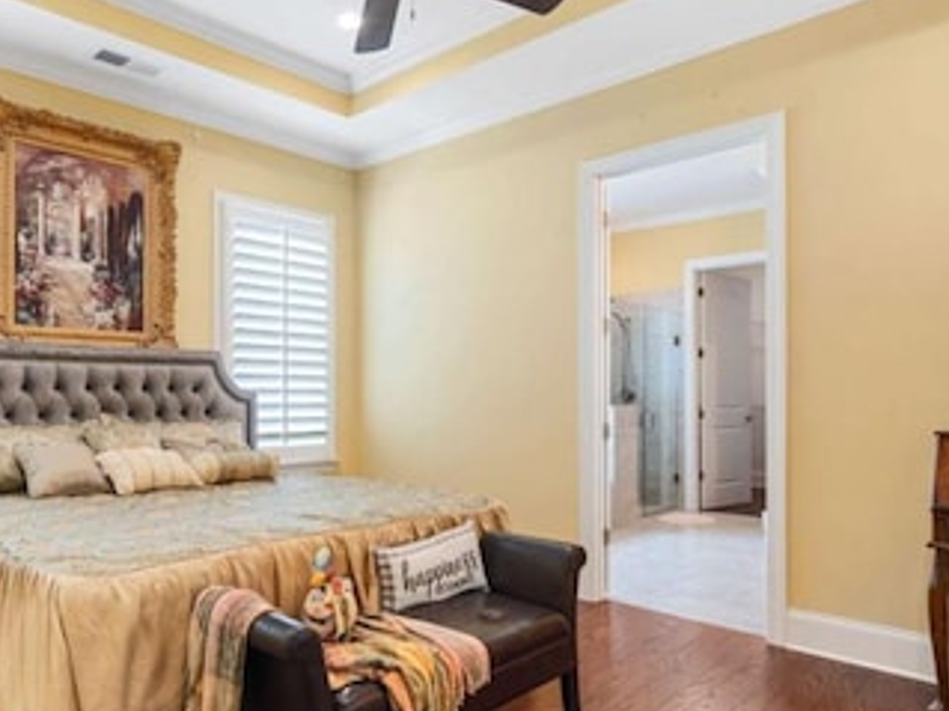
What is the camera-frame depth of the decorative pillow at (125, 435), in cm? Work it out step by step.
Edges: (82, 434), (159, 427)
True size parallel to the image plane ≈ 39.1 cm
Apparent size = √((159 - 82)² + (434 - 427)²) = 77 px
Focal length ≈ 740 px
Depth = focal length · true size / apparent size = 740 · 39.1 / 77 = 375.8 cm
